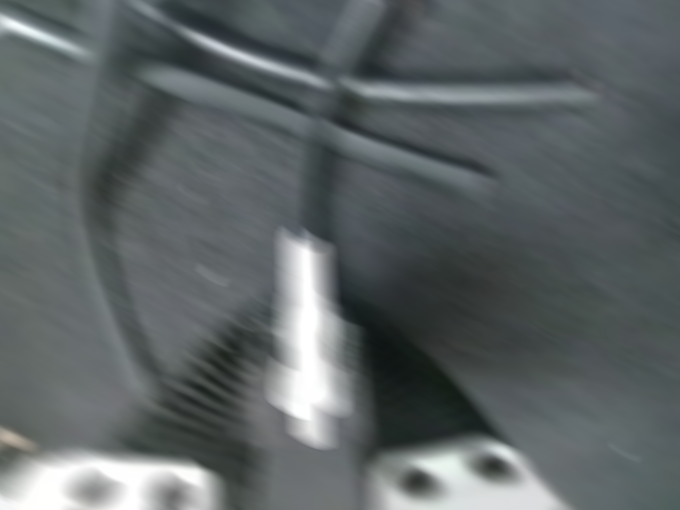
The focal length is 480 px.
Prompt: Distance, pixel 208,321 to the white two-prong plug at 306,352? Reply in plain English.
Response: The estimated distance from the white two-prong plug at 306,352 to pixel 208,321 is 3.3 centimetres.

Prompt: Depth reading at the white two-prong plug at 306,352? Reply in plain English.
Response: The depth of the white two-prong plug at 306,352 is 11.8 centimetres.

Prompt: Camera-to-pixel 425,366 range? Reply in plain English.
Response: The image puts pixel 425,366 at a depth of 10.3 centimetres.

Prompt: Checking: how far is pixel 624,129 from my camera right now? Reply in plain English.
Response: The distance between the lens and pixel 624,129 is 8.9 centimetres.

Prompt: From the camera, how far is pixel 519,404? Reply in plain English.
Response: From the viewpoint of this photo, pixel 519,404 is 13.7 centimetres away.

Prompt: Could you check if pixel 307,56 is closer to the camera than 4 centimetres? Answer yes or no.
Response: No.

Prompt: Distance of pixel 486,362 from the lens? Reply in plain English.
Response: The depth of pixel 486,362 is 12.9 centimetres.

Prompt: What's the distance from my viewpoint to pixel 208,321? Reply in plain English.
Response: Pixel 208,321 is at a depth of 13.4 centimetres.

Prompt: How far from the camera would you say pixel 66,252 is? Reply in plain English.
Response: Measured from the camera, pixel 66,252 is 12.5 centimetres away.

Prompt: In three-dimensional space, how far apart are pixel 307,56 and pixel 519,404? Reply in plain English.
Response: The 3D distance between pixel 307,56 and pixel 519,404 comes to 10.9 centimetres.

